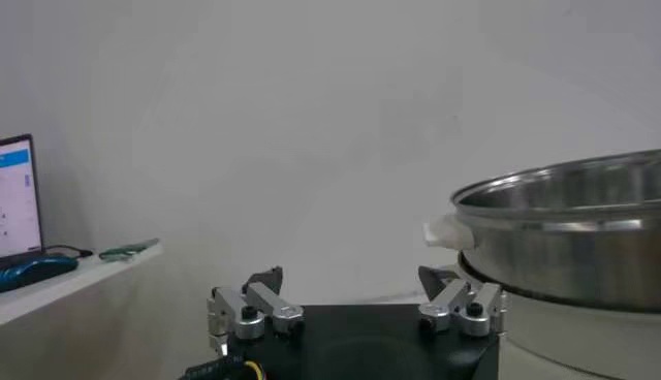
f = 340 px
**Question:** Depth comparison between the point at (82, 52) and the point at (42, 292): which is farther? Reply in plain English.
**Answer:** The point at (82, 52) is the more distant one.

**Question:** From this vantage point, how far off is the point at (266, 168)? Reply in plain English.
**Answer:** Roughly 68.5 cm.

**Question:** Which of the point at (100, 108) and the point at (603, 112) is at the front, depth-wise? Reply in plain English.
**Answer:** Pretty sure it's the point at (603, 112).

**Question:** What is the depth value of the point at (80, 337)? Reply in plain English.
**Answer:** It's about 76.4 cm away.

**Question:** Looking at this photo, what's the depth of the point at (230, 230)? Reply in plain English.
**Answer:** I'd say 70.5 cm.

**Question:** How far off is the point at (603, 112) from the point at (80, 337)? Reply in plain English.
**Answer:** They're about 117.2 cm apart.

**Question:** How distant is the point at (100, 108) from the point at (82, 52)? Reply in plain English.
**Answer:** Just about 12.5 cm.

